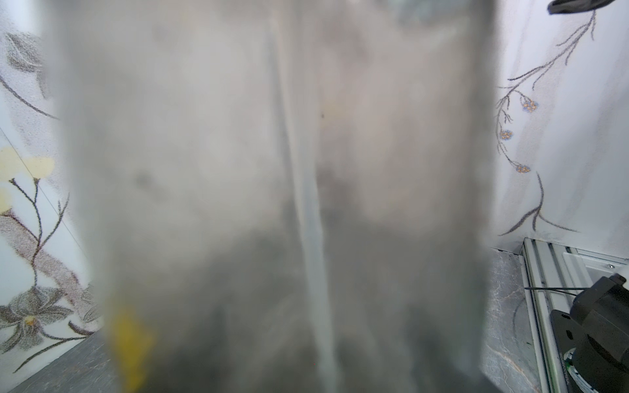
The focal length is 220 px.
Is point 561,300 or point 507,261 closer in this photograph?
point 561,300

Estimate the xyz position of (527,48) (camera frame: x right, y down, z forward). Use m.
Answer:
(0.414, -0.272, 0.436)

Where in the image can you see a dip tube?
(306, 210)

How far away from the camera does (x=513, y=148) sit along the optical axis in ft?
1.658

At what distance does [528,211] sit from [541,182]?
0.234 feet

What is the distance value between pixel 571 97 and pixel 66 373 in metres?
1.020

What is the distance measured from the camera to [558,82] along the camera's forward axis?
0.435m

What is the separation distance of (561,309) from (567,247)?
0.217m

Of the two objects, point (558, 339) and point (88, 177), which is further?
point (88, 177)

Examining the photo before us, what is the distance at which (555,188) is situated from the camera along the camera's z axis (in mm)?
498

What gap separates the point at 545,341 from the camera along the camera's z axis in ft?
1.177

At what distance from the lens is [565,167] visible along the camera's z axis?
0.477m

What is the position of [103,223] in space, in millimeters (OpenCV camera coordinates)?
(-395, 49, 398)

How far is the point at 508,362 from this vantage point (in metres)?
0.336

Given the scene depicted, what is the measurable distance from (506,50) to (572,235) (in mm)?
431

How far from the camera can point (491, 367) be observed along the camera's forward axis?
33.2 centimetres

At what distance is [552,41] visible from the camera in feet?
1.372

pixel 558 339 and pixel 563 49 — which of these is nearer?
pixel 558 339
